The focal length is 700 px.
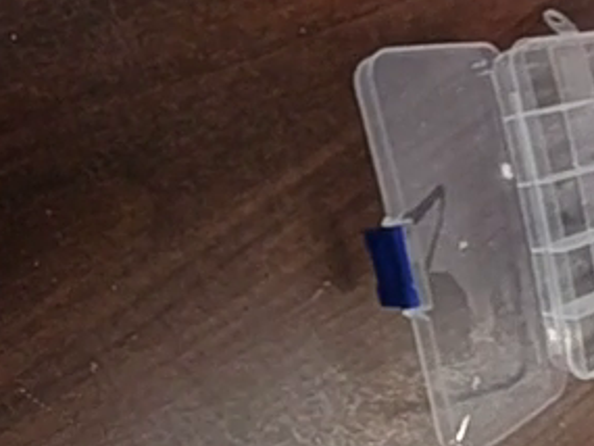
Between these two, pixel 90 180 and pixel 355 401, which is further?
pixel 355 401

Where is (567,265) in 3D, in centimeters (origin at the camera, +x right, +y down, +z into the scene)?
(10.2, 1.6, 25.1)

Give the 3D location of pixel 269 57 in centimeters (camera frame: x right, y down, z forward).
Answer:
(-0.9, -5.3, 22.1)

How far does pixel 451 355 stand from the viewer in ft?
0.783

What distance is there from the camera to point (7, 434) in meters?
0.190

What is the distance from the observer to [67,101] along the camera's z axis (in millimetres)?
200

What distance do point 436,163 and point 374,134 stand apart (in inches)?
1.78

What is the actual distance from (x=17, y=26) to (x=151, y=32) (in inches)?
1.63

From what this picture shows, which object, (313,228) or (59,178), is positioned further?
(313,228)

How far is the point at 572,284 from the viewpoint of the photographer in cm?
25.1

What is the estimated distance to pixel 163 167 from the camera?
0.209 m

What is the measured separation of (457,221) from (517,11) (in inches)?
3.44

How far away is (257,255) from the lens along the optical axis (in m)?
0.218

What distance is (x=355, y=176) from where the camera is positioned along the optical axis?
229 mm

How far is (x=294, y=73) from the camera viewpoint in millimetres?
223

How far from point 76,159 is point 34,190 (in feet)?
0.051

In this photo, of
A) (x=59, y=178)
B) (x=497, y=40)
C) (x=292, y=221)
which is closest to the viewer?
(x=59, y=178)

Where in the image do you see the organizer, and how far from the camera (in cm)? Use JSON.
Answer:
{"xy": [524, 228], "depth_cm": 24.9}
